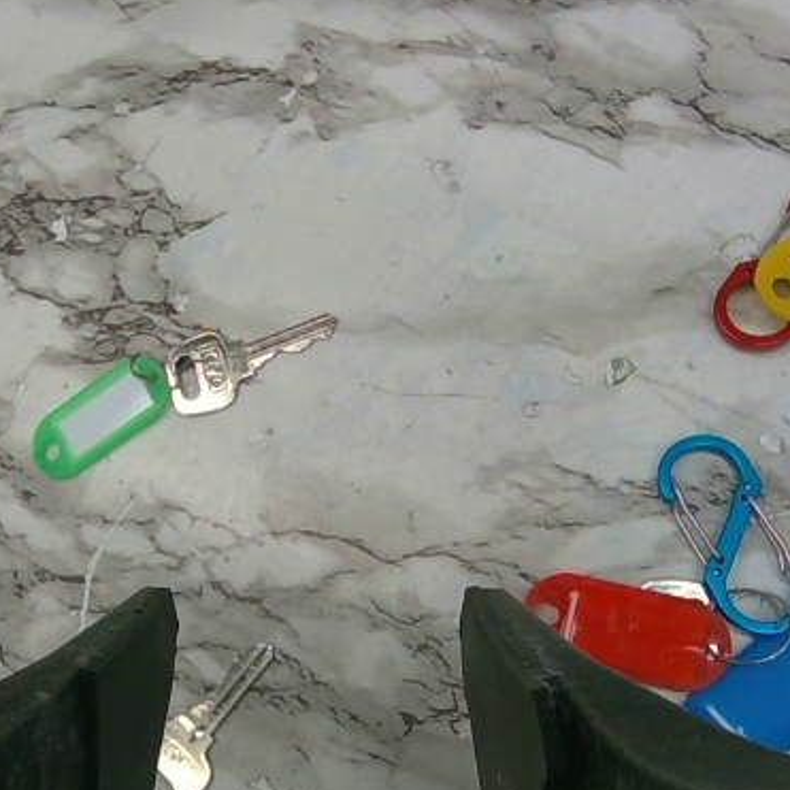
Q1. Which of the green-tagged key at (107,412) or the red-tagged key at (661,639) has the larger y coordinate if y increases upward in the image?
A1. the green-tagged key

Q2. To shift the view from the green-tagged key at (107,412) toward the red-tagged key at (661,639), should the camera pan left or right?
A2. right

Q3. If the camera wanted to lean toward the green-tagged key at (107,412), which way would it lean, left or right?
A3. left

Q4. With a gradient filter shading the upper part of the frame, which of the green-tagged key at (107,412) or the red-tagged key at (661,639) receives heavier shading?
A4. the green-tagged key

